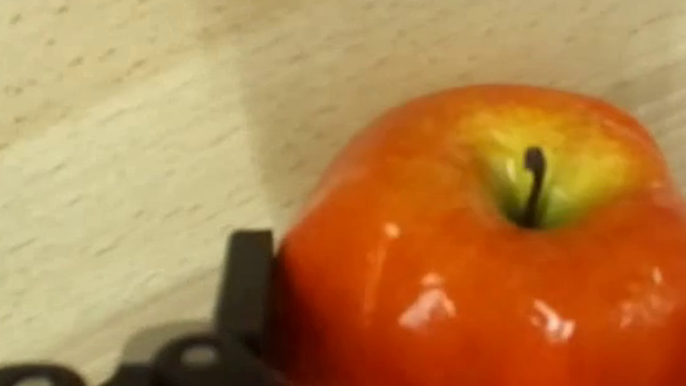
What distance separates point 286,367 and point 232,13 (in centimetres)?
7.6

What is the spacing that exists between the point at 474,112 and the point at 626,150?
0.084 ft

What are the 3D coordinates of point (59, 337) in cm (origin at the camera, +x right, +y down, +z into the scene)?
(-6.5, 3.3, 21.0)

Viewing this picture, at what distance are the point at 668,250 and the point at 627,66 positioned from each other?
60 millimetres

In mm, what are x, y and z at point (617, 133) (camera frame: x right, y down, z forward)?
(46, -10, 156)

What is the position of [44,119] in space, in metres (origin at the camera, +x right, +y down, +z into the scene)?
(-0.061, -0.015, 0.192)

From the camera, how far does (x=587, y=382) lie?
0.409ft

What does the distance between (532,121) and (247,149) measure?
0.064 meters

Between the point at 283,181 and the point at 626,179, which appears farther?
the point at 283,181

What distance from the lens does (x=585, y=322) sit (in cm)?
12.6

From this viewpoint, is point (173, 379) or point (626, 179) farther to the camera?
point (626, 179)

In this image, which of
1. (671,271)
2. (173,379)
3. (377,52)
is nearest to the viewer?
(173,379)

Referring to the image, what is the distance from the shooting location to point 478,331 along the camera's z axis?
126 millimetres

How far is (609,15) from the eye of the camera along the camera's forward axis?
7.14 inches

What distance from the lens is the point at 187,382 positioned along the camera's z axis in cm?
11.0

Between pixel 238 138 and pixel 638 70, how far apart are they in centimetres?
8.2

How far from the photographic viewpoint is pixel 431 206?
0.138m

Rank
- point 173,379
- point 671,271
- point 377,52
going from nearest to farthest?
1. point 173,379
2. point 671,271
3. point 377,52

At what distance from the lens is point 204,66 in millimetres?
187

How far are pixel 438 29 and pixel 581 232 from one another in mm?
62

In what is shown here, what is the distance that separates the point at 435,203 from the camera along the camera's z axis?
13.9cm

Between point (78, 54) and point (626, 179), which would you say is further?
point (78, 54)

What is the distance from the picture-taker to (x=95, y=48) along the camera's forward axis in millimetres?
187
